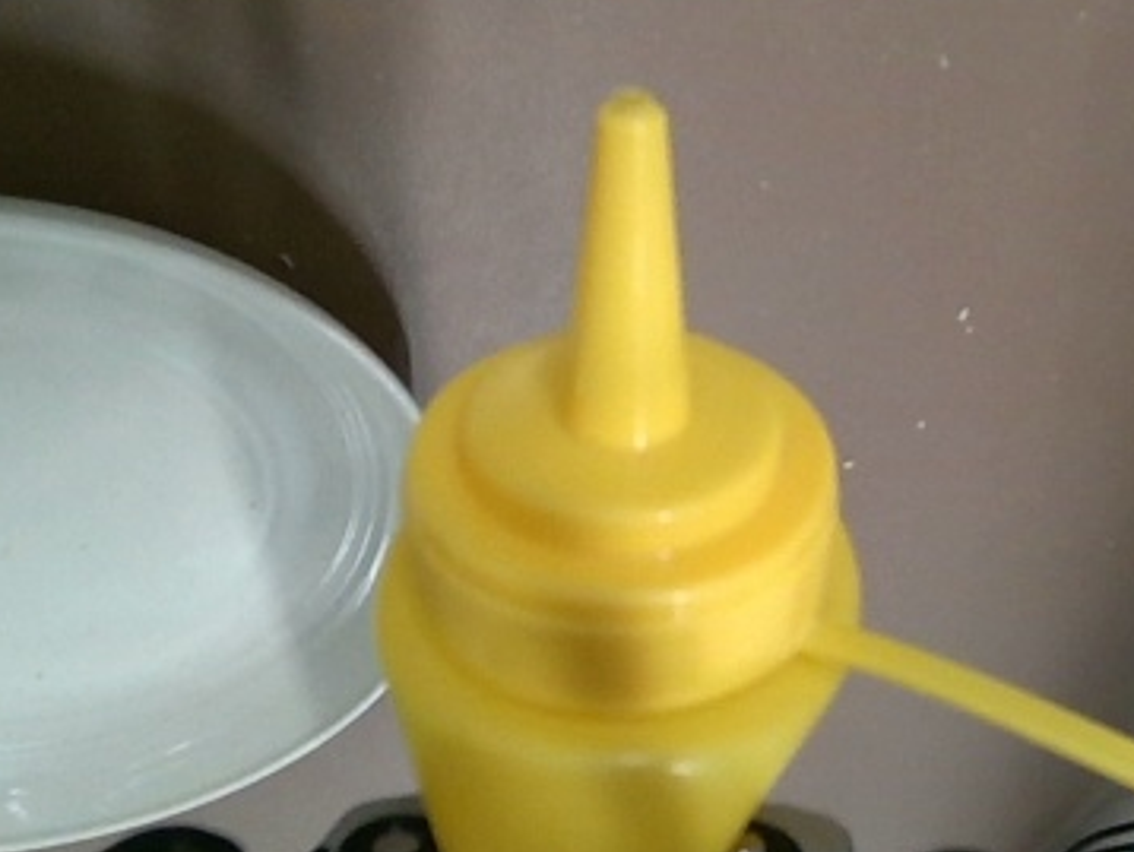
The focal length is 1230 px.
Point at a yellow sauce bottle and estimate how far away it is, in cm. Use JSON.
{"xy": [619, 562], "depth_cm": 9.4}
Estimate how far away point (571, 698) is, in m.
0.096
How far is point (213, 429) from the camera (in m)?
0.276
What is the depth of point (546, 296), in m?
0.292
